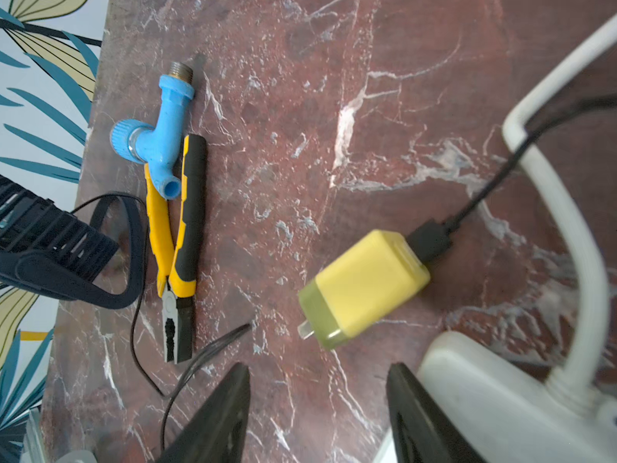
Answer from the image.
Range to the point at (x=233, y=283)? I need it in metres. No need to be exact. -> 0.20 metres.
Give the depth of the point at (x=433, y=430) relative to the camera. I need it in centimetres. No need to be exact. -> 6 centimetres.
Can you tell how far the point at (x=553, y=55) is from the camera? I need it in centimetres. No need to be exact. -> 10 centimetres.
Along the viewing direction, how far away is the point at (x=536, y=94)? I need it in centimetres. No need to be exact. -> 10 centimetres.
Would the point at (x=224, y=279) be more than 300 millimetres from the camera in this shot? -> Nope.
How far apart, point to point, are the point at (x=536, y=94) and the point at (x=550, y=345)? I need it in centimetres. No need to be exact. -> 9 centimetres.
